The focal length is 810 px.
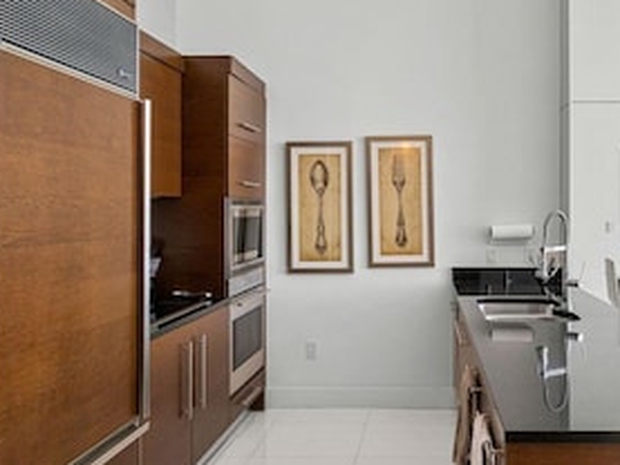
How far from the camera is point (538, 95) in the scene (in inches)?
211

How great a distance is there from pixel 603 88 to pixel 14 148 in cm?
574

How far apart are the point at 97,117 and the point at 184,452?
6.20 ft

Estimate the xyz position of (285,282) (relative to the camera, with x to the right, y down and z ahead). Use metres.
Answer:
(-0.16, 0.35, 5.67)

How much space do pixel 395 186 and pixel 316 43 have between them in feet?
3.71

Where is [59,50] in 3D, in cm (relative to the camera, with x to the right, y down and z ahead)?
(-73, -54, 249)

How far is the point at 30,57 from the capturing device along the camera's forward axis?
7.59 feet

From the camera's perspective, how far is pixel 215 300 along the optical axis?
4.54 metres

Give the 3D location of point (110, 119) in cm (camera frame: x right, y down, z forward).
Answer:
(-66, -38, 283)

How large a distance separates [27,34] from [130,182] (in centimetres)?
79

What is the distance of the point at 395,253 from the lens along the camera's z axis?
554cm

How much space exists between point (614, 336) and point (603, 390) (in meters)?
0.97

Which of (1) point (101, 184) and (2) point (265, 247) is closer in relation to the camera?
(1) point (101, 184)

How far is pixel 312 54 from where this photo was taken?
18.4 ft

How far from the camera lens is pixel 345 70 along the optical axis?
5.57 m

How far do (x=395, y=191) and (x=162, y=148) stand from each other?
5.92 ft

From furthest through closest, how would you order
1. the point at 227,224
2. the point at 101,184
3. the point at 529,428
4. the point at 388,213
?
1. the point at 388,213
2. the point at 227,224
3. the point at 101,184
4. the point at 529,428

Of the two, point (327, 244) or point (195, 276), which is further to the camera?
point (327, 244)

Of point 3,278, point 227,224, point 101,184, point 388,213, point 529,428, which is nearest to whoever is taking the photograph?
point 529,428

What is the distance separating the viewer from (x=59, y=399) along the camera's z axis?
2470 millimetres

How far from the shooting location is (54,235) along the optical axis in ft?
8.01

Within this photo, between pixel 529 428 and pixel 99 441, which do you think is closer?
pixel 529 428

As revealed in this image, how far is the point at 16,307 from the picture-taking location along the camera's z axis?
7.36 ft
